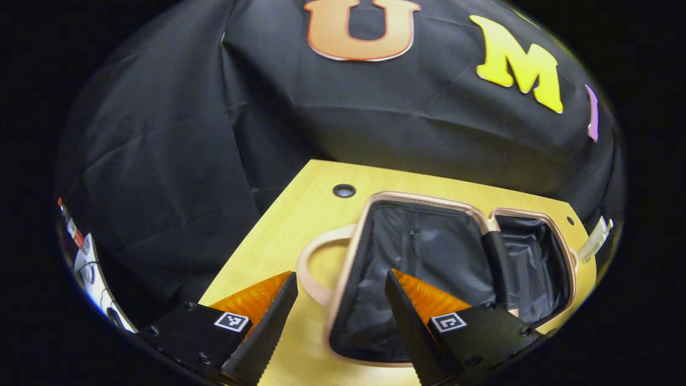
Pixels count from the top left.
Measured from the camera, the farther of the spot at <263, 252> and the suitcase at <444, 264> is the spot at <263, 252>.
From the viewpoint of this photo, the spot at <384, 171> is 51.8cm away.
The camera depth at the wooden table at <287, 228> is 32.6cm.
As far as I can tell, the spot at <306, 309> is 20.0cm from the camera.
The straight-line distance between the spot at <263, 252> and the wooden table at <287, 228> is 6.9cm.
Of the spot at <192, 171> and the spot at <379, 337>, the one farther from the camera is the spot at <192, 171>.
Relative to the camera, the spot at <272, 288> sits at a depth of 11.0cm.
The camera depth at the spot at <367, 93> is 42.6cm.
